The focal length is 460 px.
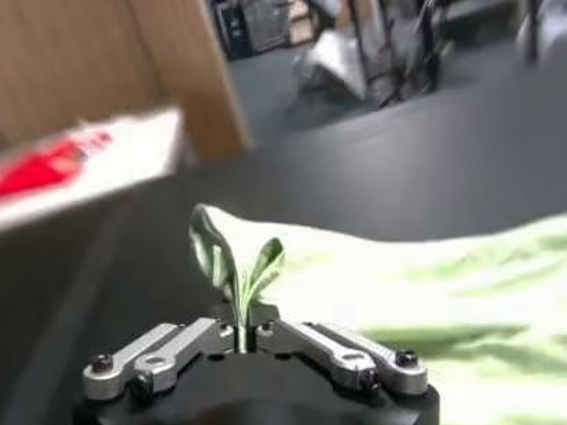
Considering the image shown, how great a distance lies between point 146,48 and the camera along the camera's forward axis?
129.6 centimetres

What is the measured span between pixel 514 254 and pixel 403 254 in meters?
0.068

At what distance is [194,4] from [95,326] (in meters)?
0.754

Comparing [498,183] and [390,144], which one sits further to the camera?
[390,144]

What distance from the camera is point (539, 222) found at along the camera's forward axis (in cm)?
34.5

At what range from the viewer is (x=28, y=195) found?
0.730 m

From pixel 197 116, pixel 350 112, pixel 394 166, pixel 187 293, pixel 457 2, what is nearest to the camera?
pixel 187 293

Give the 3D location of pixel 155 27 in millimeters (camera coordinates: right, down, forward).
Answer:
(-339, -489, 1160)

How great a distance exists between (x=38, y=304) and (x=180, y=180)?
0.242m

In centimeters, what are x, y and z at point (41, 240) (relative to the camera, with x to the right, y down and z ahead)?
(-31.1, 3.6, 55.1)

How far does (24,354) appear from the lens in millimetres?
355

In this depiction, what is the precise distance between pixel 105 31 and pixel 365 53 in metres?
2.294

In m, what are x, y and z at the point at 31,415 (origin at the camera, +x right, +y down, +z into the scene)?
(-0.173, 0.140, 0.296)

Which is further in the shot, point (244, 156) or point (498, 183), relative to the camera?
point (244, 156)

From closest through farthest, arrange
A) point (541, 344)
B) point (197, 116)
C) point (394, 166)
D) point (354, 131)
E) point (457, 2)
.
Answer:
1. point (541, 344)
2. point (394, 166)
3. point (354, 131)
4. point (197, 116)
5. point (457, 2)

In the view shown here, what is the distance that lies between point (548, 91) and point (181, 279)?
0.438m

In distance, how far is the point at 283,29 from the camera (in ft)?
19.710

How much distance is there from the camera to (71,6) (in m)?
1.203

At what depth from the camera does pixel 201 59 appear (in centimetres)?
101.2

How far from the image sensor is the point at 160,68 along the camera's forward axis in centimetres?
127.6

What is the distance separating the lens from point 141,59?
1326mm

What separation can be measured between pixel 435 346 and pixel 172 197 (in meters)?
0.372
